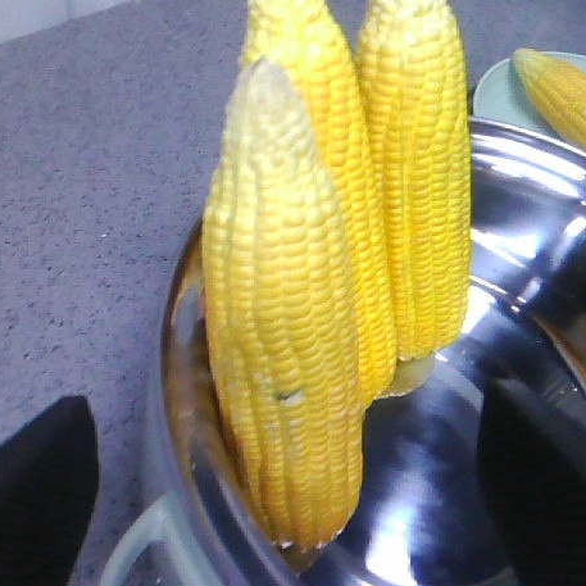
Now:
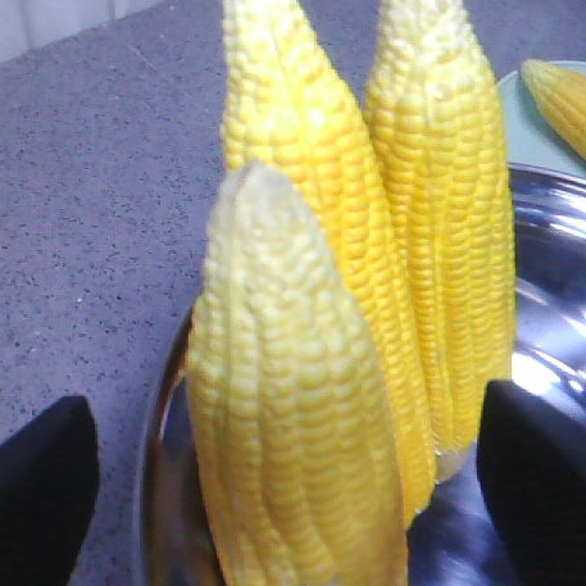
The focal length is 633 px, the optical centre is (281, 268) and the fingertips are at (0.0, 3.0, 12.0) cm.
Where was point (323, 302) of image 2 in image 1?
[304, 166]
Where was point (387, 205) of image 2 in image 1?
[366, 130]
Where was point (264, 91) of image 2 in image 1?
[275, 27]
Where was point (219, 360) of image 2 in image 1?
[228, 207]
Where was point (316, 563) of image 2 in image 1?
[287, 371]
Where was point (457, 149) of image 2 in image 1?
[424, 87]
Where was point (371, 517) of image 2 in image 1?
[330, 339]
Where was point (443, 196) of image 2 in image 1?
[411, 127]
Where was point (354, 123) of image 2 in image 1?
[343, 58]
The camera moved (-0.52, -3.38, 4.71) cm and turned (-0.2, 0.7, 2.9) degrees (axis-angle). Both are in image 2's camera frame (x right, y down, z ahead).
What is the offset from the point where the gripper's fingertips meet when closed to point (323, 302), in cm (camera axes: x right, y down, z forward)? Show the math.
In image 1: (304, 166)
Lens distortion: small
Without the rotation = (304, 166) rotated by (0.2, -0.7, -2.9) degrees = (291, 163)
Disparity in y = 163 - 302 = -139 px
Pixels from centre = 163 - 268 = -105 px
Depth = (focal length * move down - pixels from centre * move ahead) / disparity = (633 * (-3.38) - (-105) * 4.71) / (-139) = (-2139.54 - (-494.55)) / (-139) = -1644.99 / (-139) = 11.8 cm
Right of the camera = (x - centre x) * depth / focal length = (323 - 281) * 11.8 / 633 = 0.8 cm
Down from the camera = (y - centre y) * depth / focal length = (302 - 268) * 11.8 / 633 = 0.6 cm
From the fingertips = (right, down, depth) - fingertips = (0.8, 0.6, 11.8) - (0.0, 3.0, 12.0) = (0.8, -2.4, -0.2) cm
Would closing now pinch that exact spot? no
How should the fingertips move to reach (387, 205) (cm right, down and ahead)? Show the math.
In image 1: (366, 130)
Lens distortion: small
Without the rotation = (366, 130) rotated by (0.2, -0.7, -2.9) degrees = (351, 124)
Disparity in y = 124 - 205 = -81 px
Pixels from centre = 124 - 268 = -144 px
Depth = (focal length * move down - pixels from centre * move ahead) / disparity = (633 * (-3.38) - (-144) * 4.71) / (-81) = (-2139.54 - (-678.24)) / (-81) = -1461.3 / (-81) = 18.0 cm
Right of the camera = (x - centre x) * depth / focal length = (387 - 281) * 18.0 / 633 = 3.0 cm
Down from the camera = (y - centre y) * depth / focal length = (205 - 268) * 18.0 / 633 = -1.8 cm
From the fingertips = (right, down, depth) - fingertips = (3.0, -1.8, 18.0) - (0.0, 3.0, 12.0) = (3.0, -4.8, 6.0) cm
Would closing now pinch that exact spot? no
